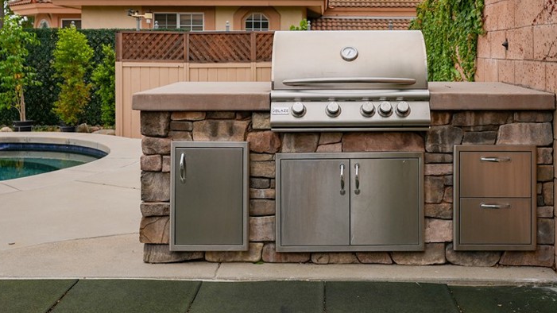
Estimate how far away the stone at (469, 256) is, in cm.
340.0
